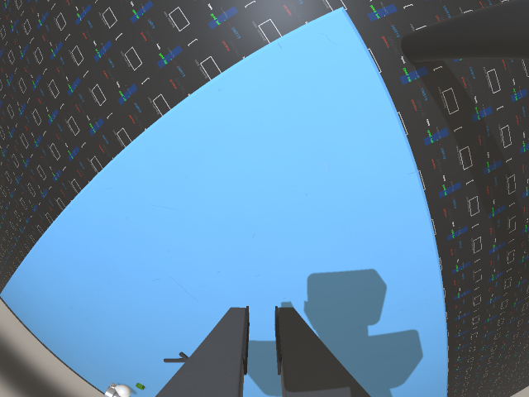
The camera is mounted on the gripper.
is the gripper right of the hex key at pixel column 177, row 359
yep
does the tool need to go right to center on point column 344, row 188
yep
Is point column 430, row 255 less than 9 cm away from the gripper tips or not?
nope
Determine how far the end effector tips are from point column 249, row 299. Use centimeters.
around 9.2 cm
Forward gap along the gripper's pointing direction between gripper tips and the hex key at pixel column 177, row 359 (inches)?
around 4.3 in
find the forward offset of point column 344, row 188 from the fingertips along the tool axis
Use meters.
around 0.052 m
